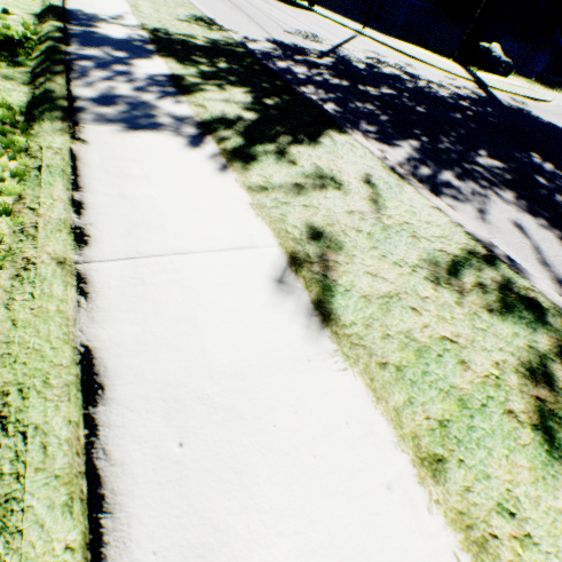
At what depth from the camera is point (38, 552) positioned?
1.10 m

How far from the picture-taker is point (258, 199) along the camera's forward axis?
282cm

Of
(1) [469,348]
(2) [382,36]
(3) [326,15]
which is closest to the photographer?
(1) [469,348]

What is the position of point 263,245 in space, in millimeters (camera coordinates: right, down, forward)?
(-111, -241, 2420)

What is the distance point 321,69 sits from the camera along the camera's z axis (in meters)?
7.90

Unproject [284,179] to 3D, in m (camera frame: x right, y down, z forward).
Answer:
(0.03, -0.91, 3.19)

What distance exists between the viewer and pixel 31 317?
164 cm

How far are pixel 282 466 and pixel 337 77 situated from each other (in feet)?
26.8

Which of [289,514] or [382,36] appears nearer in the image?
[289,514]

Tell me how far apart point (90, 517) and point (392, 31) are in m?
29.2

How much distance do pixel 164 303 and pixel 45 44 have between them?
4.59 m

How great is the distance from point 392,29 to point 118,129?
1053 inches

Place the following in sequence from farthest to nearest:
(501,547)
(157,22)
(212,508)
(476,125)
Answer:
(476,125), (157,22), (501,547), (212,508)

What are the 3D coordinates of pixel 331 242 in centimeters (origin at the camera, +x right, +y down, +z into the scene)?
(37, -29, 263)

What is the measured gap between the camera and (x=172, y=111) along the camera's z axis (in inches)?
147

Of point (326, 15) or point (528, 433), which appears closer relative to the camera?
point (528, 433)

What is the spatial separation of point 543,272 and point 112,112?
4260 millimetres

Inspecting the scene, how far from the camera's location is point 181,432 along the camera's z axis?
4.71ft

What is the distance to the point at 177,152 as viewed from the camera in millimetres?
3091

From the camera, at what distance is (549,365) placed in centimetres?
221

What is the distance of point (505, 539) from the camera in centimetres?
143

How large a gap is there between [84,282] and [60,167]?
1.15 metres

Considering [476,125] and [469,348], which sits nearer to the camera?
[469,348]
